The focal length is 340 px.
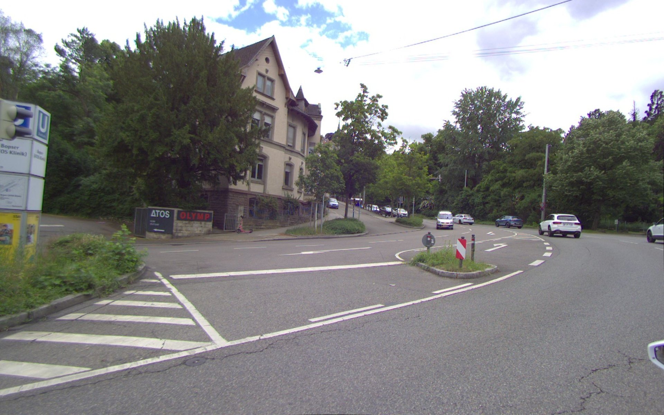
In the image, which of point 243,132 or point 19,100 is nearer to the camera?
point 19,100

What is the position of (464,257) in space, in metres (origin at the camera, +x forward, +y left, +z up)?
(9.36, -3.57, -1.24)

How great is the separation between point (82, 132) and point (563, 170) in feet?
179

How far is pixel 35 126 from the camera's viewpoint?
7.56m

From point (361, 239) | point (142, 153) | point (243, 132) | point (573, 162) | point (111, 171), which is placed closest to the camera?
point (361, 239)

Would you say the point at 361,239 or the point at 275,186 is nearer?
the point at 361,239

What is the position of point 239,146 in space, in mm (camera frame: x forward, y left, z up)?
(22578, 6322, 4034)

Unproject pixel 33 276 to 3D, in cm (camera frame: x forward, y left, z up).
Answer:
(584, 516, -110)

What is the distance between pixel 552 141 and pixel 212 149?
57506mm

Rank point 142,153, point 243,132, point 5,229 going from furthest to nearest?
point 142,153
point 243,132
point 5,229

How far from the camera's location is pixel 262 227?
26.5 m

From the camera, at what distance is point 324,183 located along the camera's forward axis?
1023 inches

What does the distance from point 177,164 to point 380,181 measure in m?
34.2

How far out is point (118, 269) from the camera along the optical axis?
7.47 metres

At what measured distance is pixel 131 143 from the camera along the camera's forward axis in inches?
744

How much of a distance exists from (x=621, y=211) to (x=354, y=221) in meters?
65.2

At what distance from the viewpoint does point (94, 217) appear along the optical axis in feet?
92.7

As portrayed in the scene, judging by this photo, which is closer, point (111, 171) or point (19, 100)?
point (19, 100)

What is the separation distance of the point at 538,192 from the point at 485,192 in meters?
11.7

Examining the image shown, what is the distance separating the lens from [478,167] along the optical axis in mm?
69773

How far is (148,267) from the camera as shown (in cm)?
903

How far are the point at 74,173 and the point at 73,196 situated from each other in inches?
102

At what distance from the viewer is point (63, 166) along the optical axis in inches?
1138
